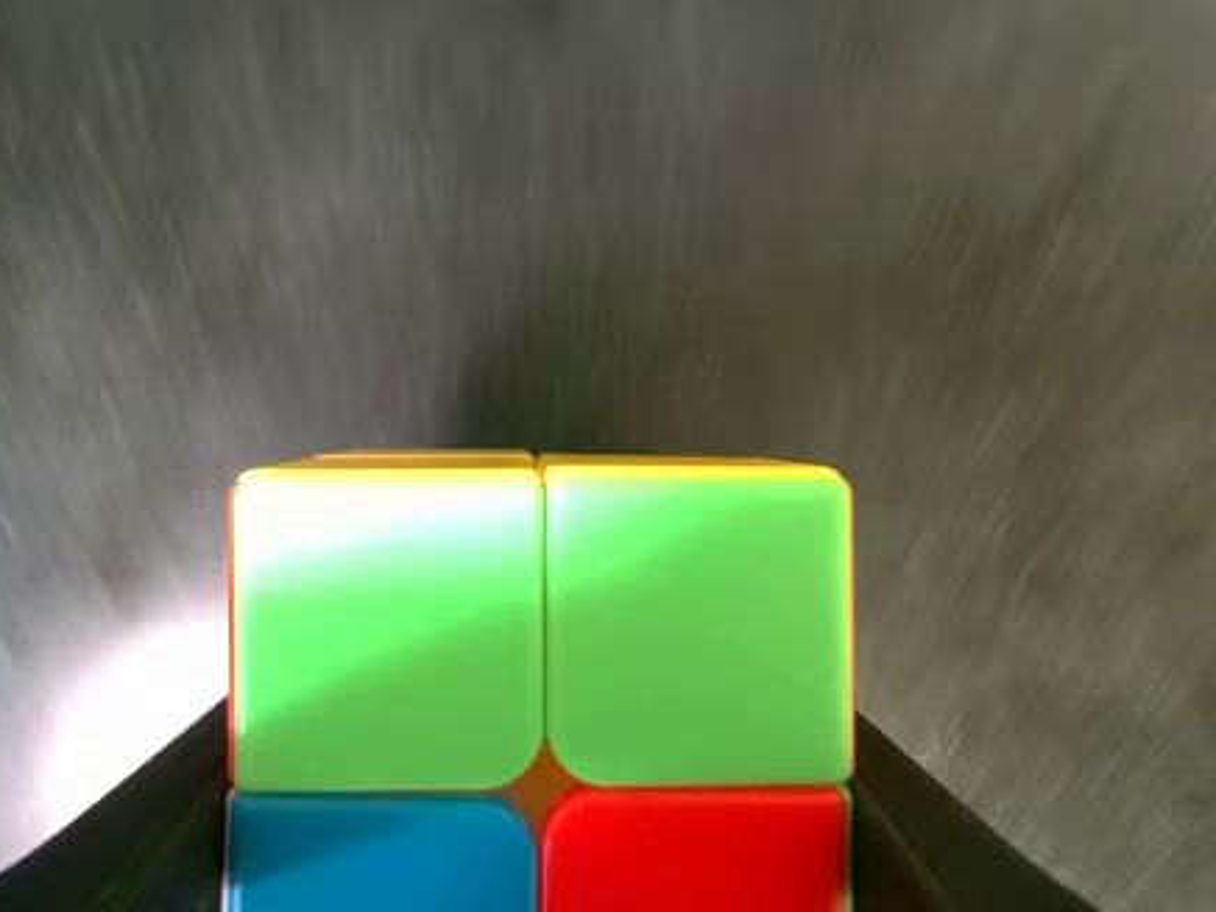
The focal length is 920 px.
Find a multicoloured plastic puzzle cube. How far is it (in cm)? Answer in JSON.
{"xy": [542, 707], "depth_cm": 7.6}
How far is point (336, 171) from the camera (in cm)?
16.0
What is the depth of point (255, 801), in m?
0.075
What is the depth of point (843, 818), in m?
0.078
